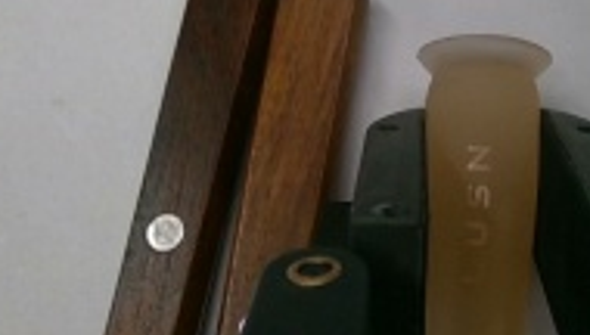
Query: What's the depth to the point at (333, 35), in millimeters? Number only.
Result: 113
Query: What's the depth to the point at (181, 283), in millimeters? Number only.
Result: 109
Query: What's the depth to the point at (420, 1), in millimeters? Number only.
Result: 123
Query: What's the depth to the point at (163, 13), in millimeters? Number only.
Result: 133
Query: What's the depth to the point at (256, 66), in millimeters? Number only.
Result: 117
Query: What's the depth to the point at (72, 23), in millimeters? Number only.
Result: 136
